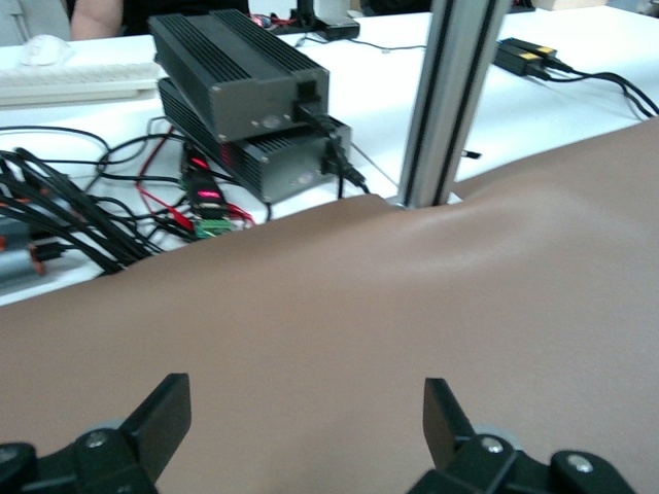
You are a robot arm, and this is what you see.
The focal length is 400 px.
The point at [272, 78] — depth? Measure in centimeters. Roughly is fine. 37
is the point at [445, 372] more distant from the lens than the point at [642, 190] no
distance from camera to the point at [524, 341]? Measure in centimeters. Roughly is fine. 30
So how far away from us is the point at [450, 108] in this picture? Measure in centimeters. Roughly is fine. 33
How far away from the viewer does the point at [39, 408] sit? Measure in centimeters. Roughly is fine. 24
